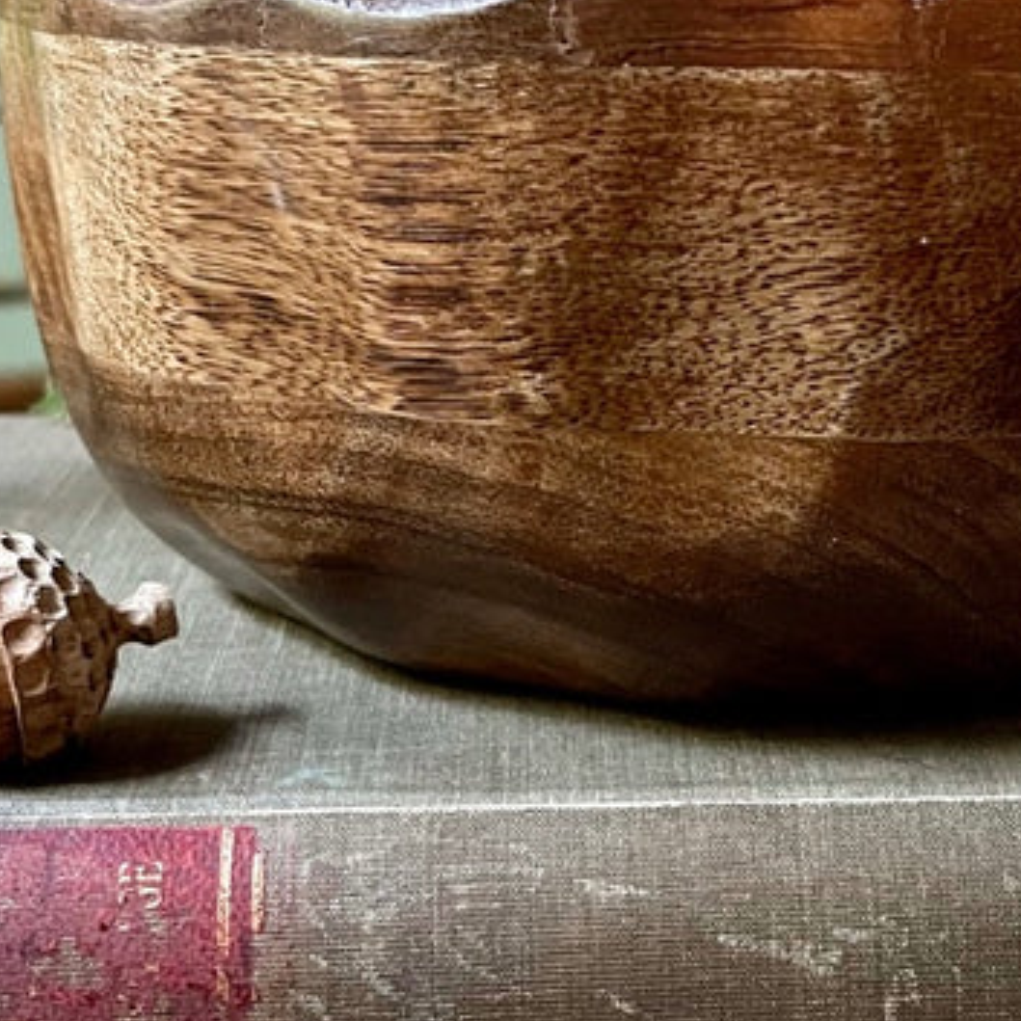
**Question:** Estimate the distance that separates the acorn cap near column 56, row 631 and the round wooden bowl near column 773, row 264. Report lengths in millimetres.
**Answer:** Looks like 95 millimeters.

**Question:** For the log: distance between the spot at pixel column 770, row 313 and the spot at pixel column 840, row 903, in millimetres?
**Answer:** That's roughly 66 millimeters.

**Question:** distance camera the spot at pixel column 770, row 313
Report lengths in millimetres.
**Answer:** Roughly 379 millimeters.

